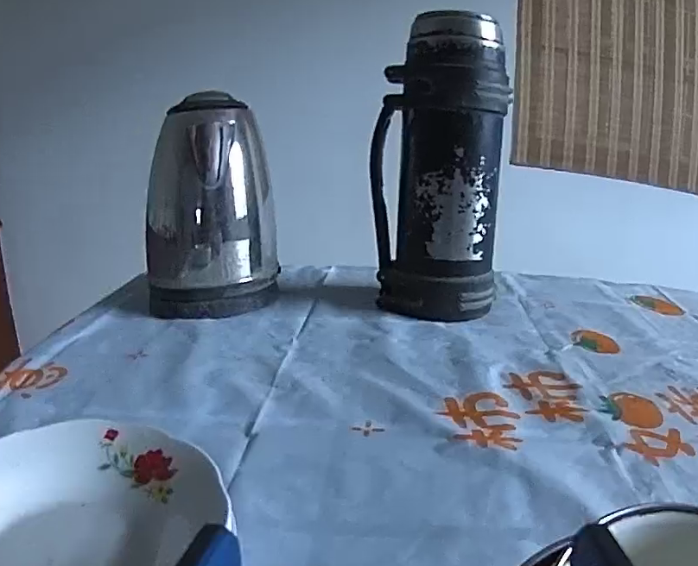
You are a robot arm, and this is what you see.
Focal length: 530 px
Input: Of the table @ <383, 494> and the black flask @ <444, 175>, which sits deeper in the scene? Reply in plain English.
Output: The black flask is deeper.
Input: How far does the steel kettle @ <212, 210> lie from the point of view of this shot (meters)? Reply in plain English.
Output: Around 0.556 m.
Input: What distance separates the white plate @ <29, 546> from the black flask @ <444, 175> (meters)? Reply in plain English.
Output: Just about 0.466 m.
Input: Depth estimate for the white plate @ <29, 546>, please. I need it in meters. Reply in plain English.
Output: Its depth is about 0.200 m.
